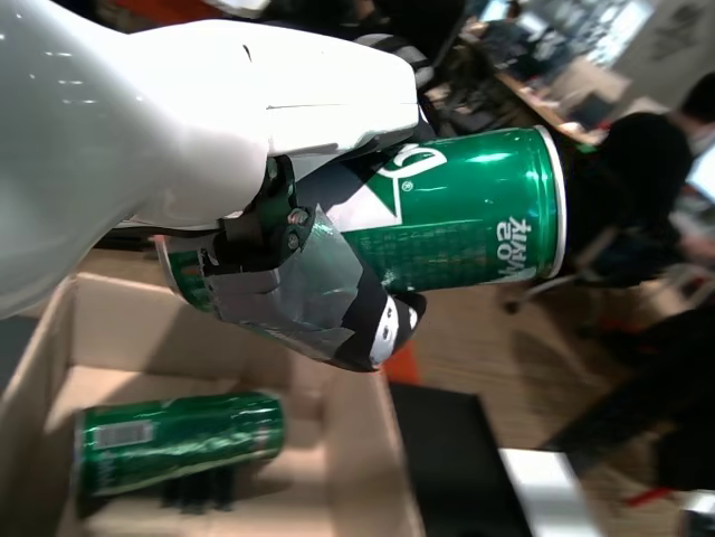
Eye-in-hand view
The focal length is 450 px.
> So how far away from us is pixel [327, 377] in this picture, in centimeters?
40.8
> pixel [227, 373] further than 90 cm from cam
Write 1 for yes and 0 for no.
0
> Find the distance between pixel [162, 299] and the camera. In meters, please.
0.322
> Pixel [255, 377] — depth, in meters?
0.386
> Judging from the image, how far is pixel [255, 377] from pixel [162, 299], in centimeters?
10.9
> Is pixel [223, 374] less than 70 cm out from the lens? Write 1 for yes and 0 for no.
1
